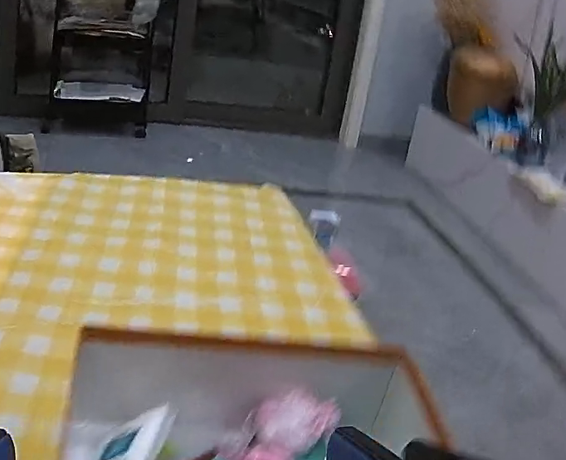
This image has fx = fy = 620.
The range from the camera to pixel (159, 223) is 3 feet.
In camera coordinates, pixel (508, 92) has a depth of 8 feet.
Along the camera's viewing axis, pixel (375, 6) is 9 feet out.
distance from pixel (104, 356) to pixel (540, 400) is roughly 4 feet
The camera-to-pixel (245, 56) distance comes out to 10 feet.
